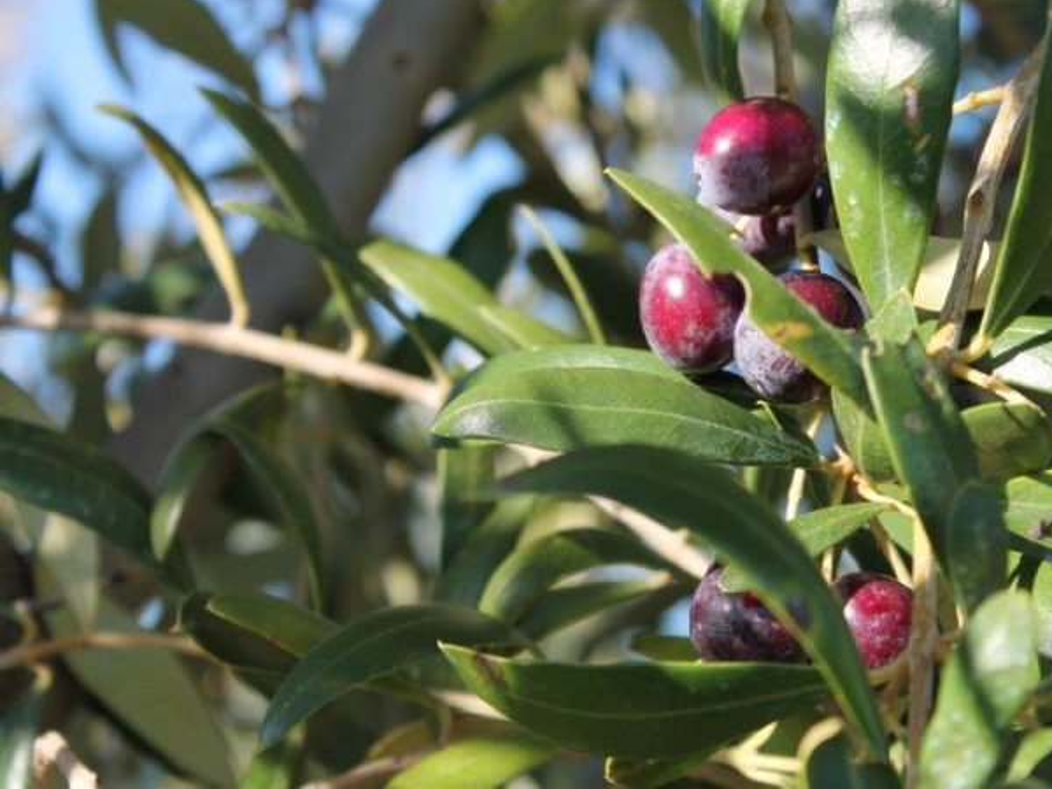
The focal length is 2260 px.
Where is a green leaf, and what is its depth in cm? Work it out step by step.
Position in the image: (733, 542)
Edge pixels: (575, 451), (884, 725)
Span in pixels = sqrt((884 - 575)**2 + (725 - 451)**2) = 413 px
True span ~ 5.3 cm
Depth = focal length * true span / span in pixels = 2260 * 5.3 / 413 = 29.0 cm
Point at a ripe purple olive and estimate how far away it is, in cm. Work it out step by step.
Position in the image: (688, 311)
Edge pixels: (663, 248), (712, 369)
Span in pixels = sqrt((712 - 663)**2 + (369 - 248)**2) = 131 px
True span ~ 2.0 cm
Depth = focal length * true span / span in pixels = 2260 * 2.0 / 131 = 34.5 cm
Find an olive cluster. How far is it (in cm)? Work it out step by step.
Position in the image: (767, 199)
Edge pixels: (746, 381), (767, 97)
Span in pixels = sqrt((767 - 746)**2 + (381 - 97)**2) = 285 px
True span ~ 4.4 cm
Depth = focal length * true span / span in pixels = 2260 * 4.4 / 285 = 34.9 cm
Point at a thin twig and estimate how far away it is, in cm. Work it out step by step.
Position in the image: (986, 200)
Edge pixels: (937, 351), (1038, 46)
Span in pixels = sqrt((1038 - 937)**2 + (351 - 46)**2) = 321 px
True span ~ 4.8 cm
Depth = focal length * true span / span in pixels = 2260 * 4.8 / 321 = 33.8 cm
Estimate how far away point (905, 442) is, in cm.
29.9
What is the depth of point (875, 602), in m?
0.33
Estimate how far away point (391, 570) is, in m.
0.72
